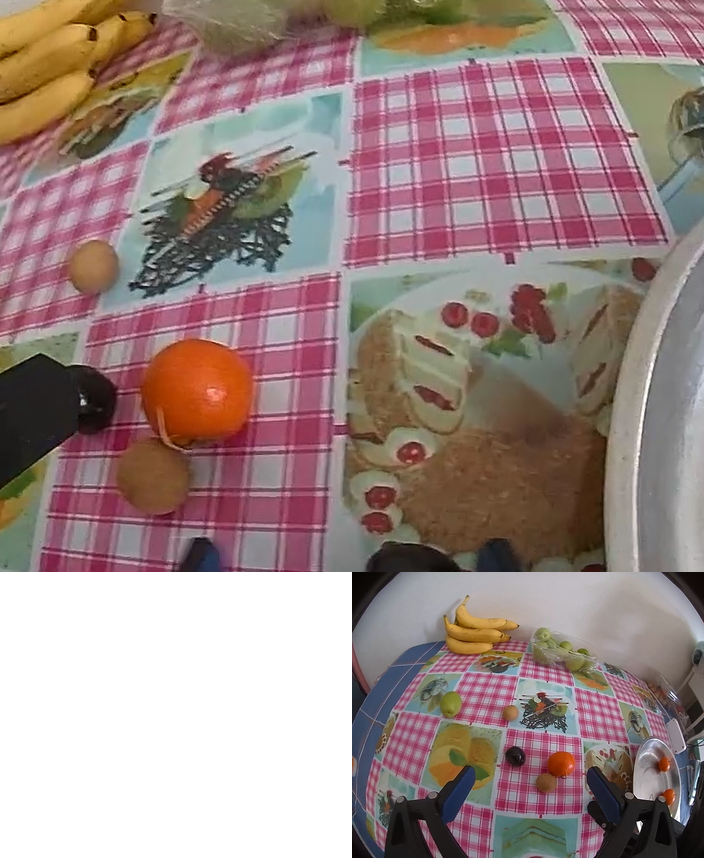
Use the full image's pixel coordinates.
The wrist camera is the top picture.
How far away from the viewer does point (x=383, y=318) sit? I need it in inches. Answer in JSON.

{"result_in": 7.2}

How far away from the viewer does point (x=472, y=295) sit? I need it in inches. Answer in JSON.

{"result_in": 7.0}

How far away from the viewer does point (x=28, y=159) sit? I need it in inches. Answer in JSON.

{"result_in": 14.1}

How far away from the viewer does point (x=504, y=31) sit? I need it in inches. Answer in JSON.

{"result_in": 10.5}

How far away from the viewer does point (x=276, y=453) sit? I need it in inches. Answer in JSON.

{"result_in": 6.5}

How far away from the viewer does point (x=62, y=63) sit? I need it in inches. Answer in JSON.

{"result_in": 13.6}

